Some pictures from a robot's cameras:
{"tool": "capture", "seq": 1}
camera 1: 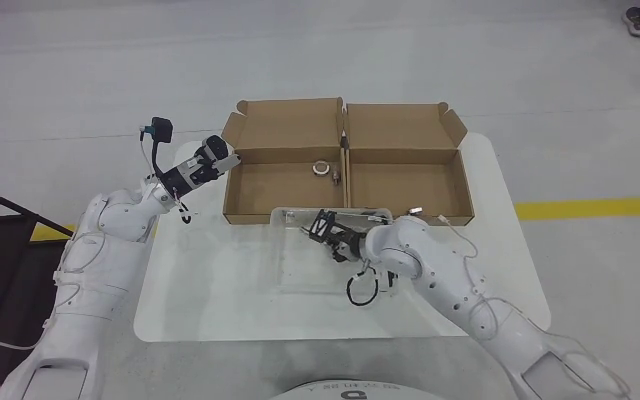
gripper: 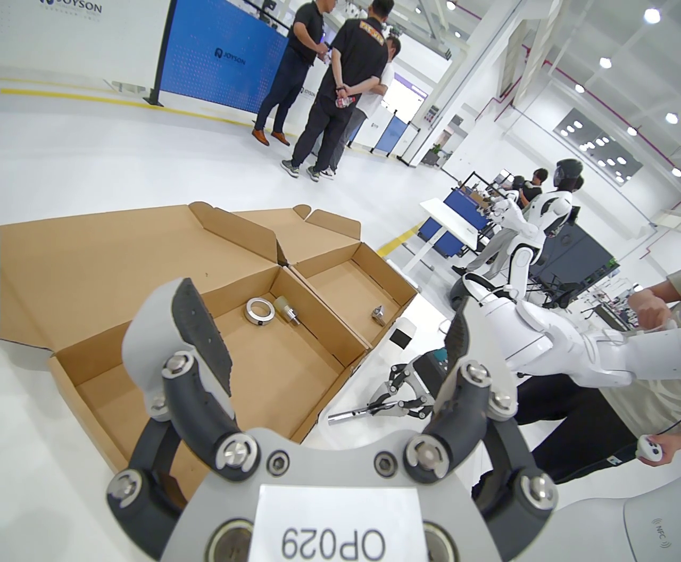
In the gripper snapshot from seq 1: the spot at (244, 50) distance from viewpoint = 8 feet
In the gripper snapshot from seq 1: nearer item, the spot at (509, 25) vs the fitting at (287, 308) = the fitting at (287, 308)
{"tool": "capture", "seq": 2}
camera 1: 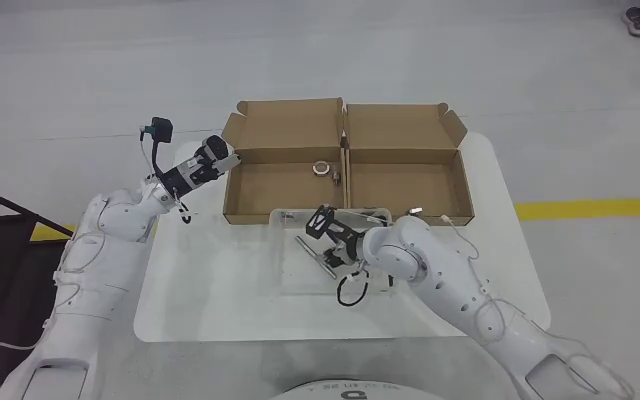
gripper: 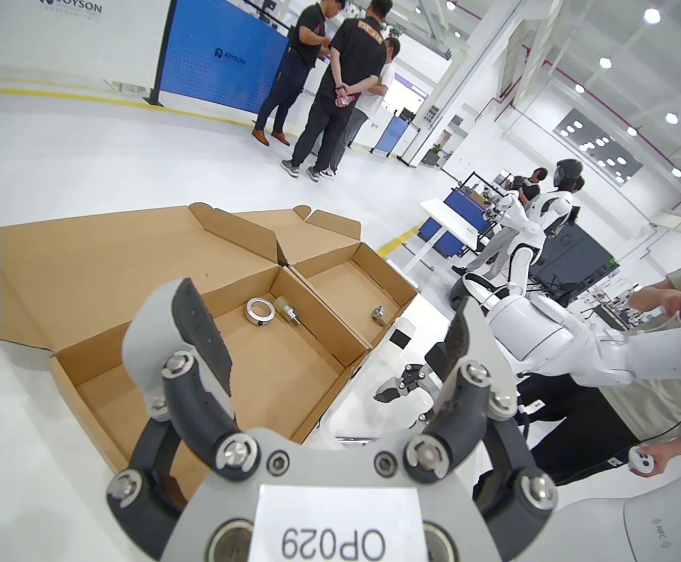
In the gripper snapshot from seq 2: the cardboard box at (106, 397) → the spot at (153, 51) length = 10 feet
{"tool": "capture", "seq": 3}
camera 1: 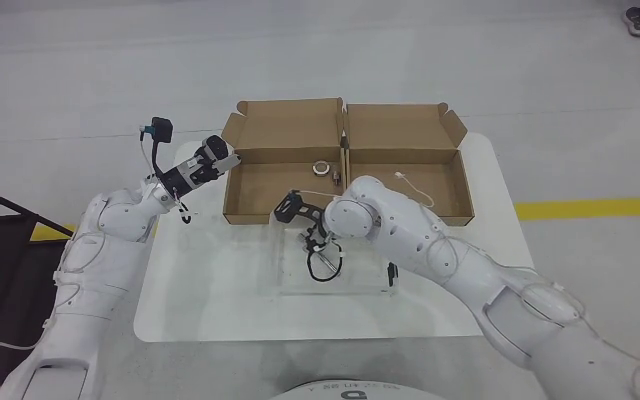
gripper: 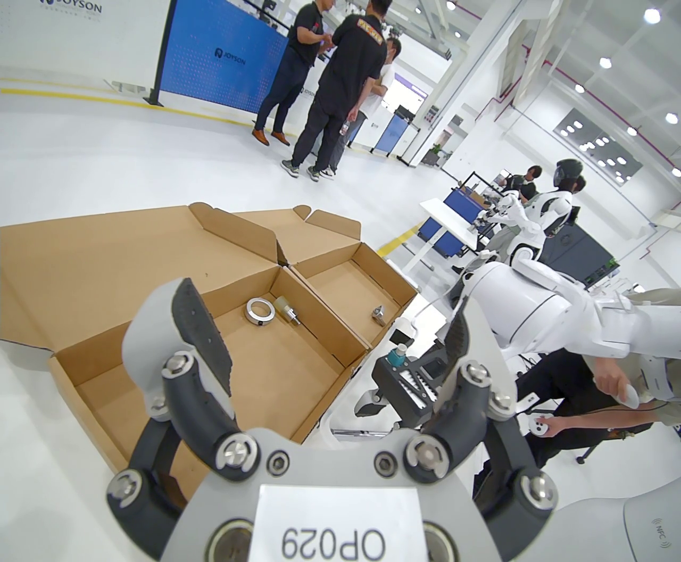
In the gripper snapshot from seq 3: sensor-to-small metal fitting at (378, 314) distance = 2 feet
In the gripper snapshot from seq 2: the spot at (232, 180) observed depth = 7 feet
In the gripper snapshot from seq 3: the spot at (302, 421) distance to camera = 1 foot
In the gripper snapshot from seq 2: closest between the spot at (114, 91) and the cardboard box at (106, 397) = the cardboard box at (106, 397)
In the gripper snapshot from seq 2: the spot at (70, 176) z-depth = 4 feet
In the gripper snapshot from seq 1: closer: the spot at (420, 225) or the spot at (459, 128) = the spot at (420, 225)
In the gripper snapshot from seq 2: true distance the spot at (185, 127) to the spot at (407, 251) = 8 feet
